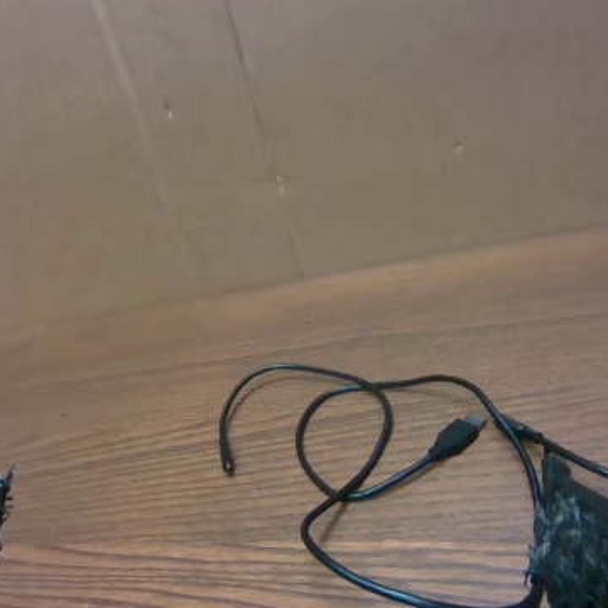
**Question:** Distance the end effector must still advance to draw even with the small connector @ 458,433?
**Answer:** 21.1 centimetres

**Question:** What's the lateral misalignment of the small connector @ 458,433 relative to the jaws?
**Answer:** Right 11.7 centimetres

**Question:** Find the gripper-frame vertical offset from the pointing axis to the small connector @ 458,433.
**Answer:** Down 15.0 centimetres

